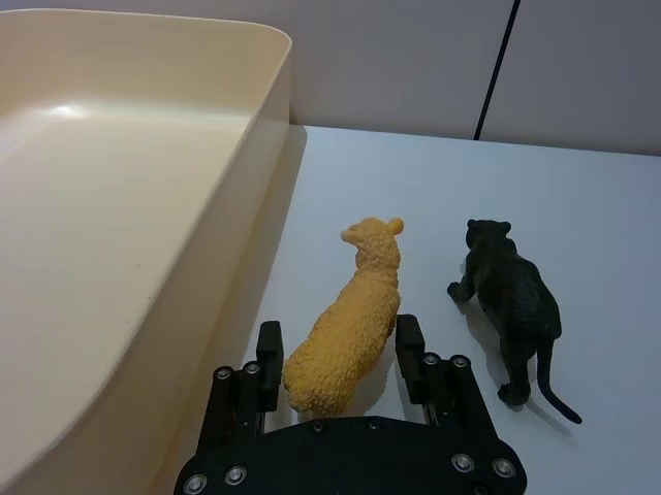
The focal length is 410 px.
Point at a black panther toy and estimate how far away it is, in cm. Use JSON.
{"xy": [511, 294], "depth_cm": 16.6}
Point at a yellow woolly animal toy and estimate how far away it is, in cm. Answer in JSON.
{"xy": [351, 316], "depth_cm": 16.2}
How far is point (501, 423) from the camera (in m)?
0.181
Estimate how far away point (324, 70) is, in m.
0.335
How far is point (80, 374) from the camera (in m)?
0.197
